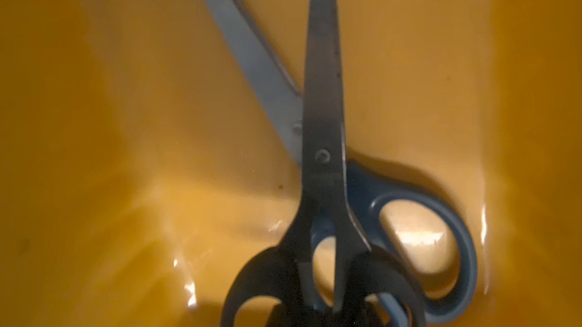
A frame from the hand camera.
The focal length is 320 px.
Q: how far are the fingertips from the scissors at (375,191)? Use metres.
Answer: 0.041 m
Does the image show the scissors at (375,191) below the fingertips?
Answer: no
